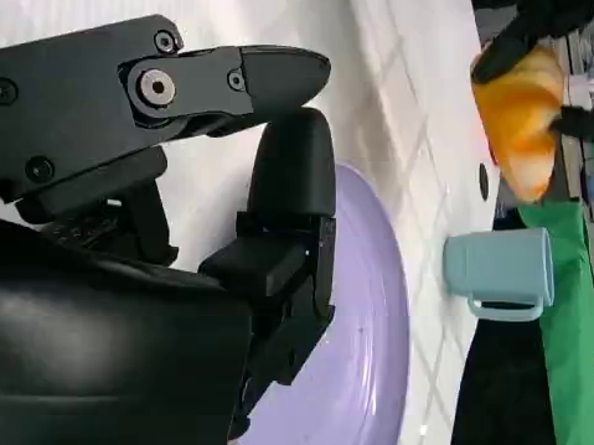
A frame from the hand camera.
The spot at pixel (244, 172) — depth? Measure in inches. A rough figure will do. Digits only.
11
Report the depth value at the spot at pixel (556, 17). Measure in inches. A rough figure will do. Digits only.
13
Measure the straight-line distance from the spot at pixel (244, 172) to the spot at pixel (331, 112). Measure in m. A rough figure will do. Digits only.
0.11
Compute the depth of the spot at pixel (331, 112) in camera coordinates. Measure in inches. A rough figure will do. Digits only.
14
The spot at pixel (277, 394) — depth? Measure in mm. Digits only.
259
